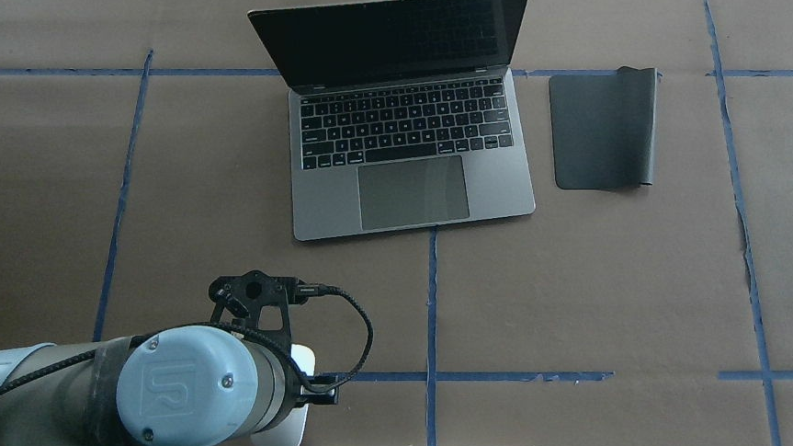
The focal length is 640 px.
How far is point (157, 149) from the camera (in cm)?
85.7
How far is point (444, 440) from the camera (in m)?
0.73
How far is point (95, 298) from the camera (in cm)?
78.6
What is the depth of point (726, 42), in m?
0.92
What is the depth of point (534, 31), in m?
0.93
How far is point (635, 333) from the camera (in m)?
0.78
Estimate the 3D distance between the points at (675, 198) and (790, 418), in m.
0.28
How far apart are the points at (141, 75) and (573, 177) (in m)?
0.61
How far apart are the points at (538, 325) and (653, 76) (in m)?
0.38
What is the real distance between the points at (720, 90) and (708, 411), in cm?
42.1
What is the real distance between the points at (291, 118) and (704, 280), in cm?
57.1
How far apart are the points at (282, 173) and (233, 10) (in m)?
0.26
